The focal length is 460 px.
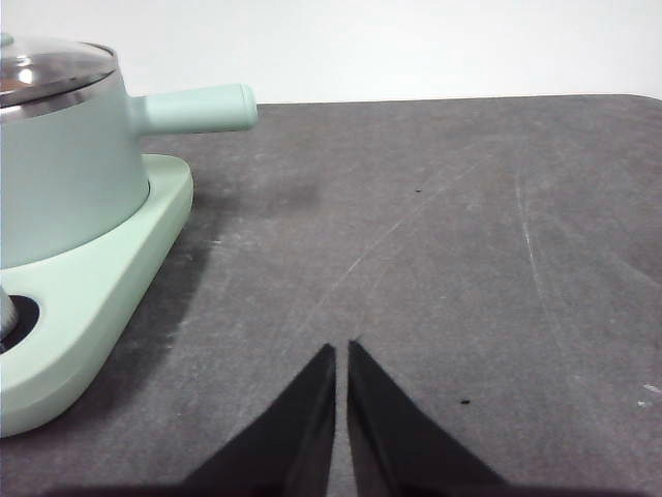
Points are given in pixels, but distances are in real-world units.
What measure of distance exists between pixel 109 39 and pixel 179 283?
0.495 metres

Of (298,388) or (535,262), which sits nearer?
(298,388)

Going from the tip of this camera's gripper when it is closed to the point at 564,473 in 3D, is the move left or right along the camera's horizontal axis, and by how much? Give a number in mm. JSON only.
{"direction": "right", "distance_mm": 103}

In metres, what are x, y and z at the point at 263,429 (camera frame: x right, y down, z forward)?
(-0.013, 0.031, 0.081)

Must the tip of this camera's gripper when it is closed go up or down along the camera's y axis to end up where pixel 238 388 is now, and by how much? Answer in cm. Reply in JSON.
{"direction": "down", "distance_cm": 4.9}

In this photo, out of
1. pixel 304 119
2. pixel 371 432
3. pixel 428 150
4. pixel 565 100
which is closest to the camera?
pixel 371 432

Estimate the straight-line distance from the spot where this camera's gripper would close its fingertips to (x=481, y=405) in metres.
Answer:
0.156

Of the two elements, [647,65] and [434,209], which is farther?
[647,65]

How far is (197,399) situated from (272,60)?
0.546 metres

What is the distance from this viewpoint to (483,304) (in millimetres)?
315

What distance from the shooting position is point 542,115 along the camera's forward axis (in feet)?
2.071

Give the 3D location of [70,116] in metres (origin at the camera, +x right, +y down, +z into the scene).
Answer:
(-0.146, -0.071, 0.255)

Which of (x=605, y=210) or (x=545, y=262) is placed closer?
(x=545, y=262)

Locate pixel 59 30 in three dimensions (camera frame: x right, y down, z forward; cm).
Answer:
(-39.1, -30.2, 65.2)

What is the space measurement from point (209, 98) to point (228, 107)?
14mm

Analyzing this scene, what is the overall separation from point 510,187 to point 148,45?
53.4 centimetres

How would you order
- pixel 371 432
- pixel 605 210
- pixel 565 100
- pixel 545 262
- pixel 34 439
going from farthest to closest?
pixel 565 100 > pixel 605 210 > pixel 545 262 > pixel 34 439 > pixel 371 432

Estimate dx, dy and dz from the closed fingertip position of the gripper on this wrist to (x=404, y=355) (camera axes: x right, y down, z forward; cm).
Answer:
(3.8, 3.5, 15.5)

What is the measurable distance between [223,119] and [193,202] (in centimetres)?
14.6

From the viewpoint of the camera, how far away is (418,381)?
262 millimetres

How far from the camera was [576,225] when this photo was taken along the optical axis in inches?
15.54

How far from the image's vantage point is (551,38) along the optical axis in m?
0.656

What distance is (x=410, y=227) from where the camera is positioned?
399mm

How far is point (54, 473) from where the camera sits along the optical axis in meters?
0.220

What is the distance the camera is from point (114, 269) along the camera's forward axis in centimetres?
26.3

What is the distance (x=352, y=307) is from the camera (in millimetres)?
316

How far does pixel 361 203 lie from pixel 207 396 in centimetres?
23.7
